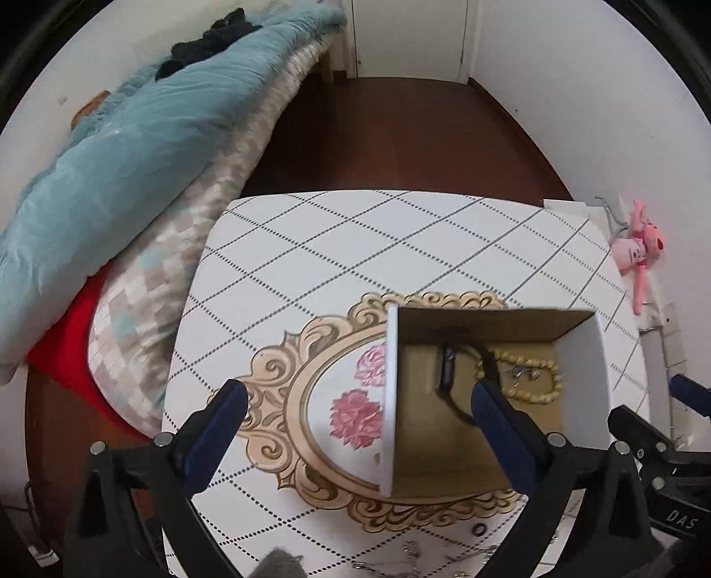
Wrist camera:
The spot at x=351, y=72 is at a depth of 145.9 cm.
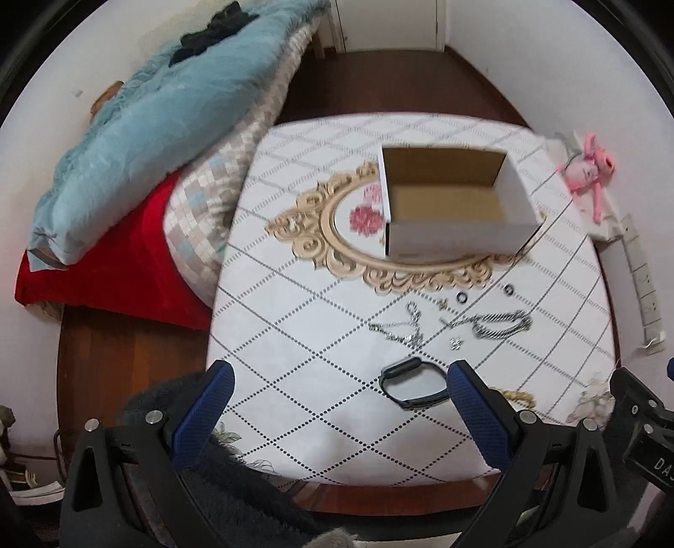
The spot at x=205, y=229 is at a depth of 35.4 cm.
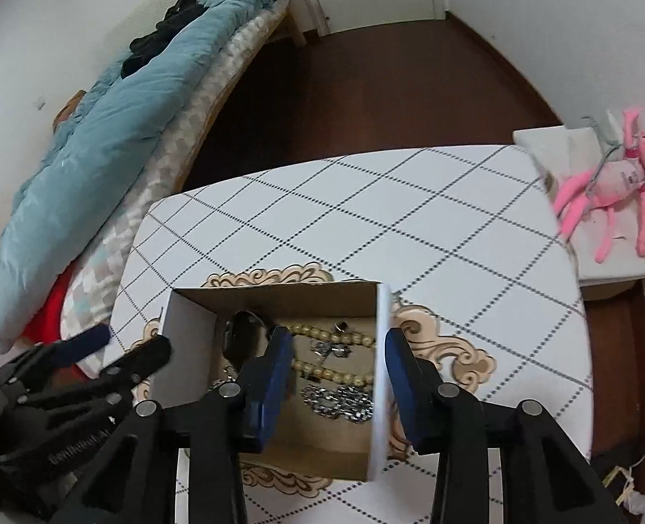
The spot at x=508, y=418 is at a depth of 6.5 cm.
